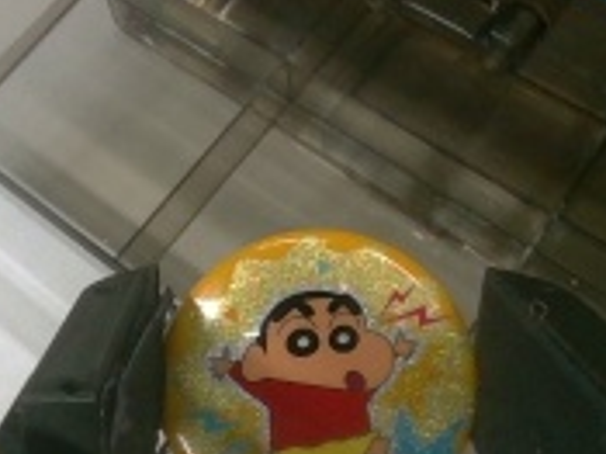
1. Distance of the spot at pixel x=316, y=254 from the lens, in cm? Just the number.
8.9
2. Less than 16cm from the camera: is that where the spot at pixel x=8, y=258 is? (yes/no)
No
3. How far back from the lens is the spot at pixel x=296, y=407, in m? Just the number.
0.083
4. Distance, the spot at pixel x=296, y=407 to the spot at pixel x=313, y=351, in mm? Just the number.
7
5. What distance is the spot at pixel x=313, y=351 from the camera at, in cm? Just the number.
8.5
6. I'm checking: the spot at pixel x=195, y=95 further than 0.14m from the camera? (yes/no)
Yes
